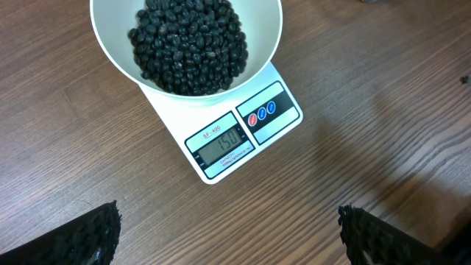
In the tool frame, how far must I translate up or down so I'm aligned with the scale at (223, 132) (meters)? It's 0.052 m down.
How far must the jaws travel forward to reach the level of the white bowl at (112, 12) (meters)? Approx. 0.179 m.
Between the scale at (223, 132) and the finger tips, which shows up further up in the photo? In the photo, the scale at (223, 132) appears further up.
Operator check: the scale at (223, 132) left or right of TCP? Left!
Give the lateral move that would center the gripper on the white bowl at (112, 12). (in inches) Approximately 4.6 in left.
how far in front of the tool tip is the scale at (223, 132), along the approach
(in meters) Estimated 0.184 m.
